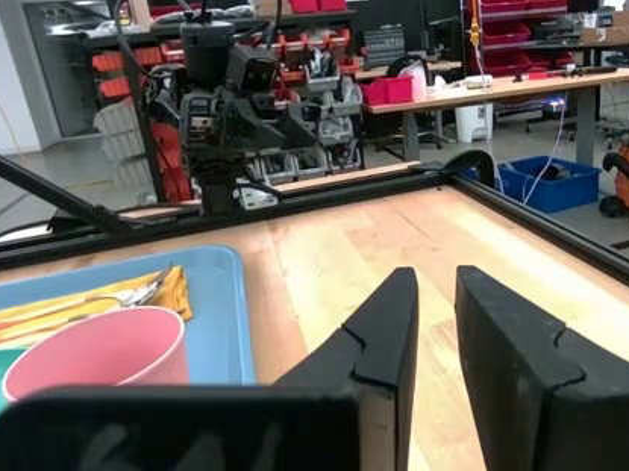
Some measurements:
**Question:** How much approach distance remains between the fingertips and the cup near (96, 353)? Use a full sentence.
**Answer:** Only counting the approach direction, the cup near (96, 353) is forward of the fingertip plane by 127mm.

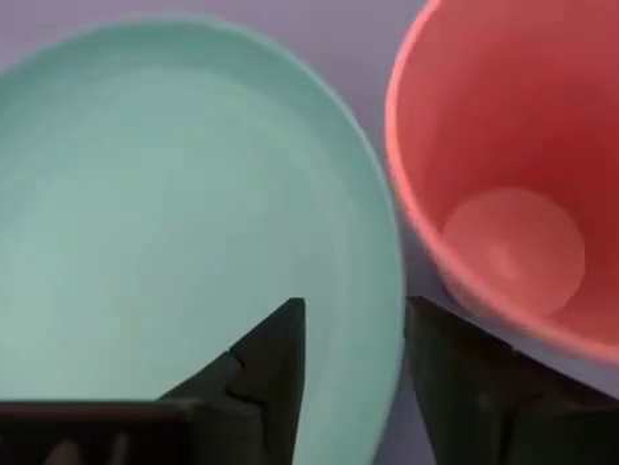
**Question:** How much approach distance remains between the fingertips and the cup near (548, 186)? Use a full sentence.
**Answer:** Only counting the approach direction, the cup near (548, 186) is forward of the fingertip plane by 56mm.

